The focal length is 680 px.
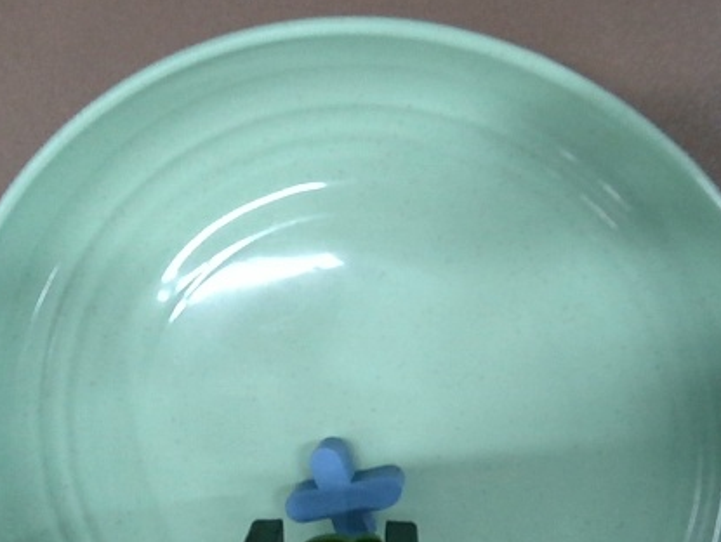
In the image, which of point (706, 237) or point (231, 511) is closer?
point (706, 237)

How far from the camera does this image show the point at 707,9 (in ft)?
0.501

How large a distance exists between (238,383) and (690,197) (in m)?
0.114

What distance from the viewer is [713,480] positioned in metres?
0.148

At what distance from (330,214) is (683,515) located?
11.1 centimetres

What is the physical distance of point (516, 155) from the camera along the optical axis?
15.2 cm

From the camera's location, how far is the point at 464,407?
16.6cm

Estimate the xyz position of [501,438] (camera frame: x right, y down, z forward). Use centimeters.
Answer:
(3.5, 4.2, 16.5)

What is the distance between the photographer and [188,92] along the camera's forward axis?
5.95 inches

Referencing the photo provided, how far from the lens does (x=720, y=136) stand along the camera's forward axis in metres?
0.155

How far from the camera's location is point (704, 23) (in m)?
0.153

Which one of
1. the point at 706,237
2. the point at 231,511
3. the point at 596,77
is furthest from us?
the point at 231,511

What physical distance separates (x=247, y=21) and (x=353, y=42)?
0.135ft

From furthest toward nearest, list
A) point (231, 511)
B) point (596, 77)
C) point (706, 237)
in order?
point (231, 511) > point (596, 77) > point (706, 237)

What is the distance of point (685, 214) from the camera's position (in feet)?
0.446

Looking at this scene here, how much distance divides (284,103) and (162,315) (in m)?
0.062

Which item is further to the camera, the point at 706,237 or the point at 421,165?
the point at 421,165

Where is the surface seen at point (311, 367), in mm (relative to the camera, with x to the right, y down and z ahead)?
(-12, 25, 171)

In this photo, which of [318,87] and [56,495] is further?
[56,495]

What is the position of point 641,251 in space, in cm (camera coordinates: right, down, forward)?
(6.2, -0.4, 14.8)

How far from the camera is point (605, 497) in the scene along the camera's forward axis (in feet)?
0.531

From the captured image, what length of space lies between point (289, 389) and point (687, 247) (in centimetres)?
9.9

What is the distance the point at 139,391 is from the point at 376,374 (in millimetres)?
64
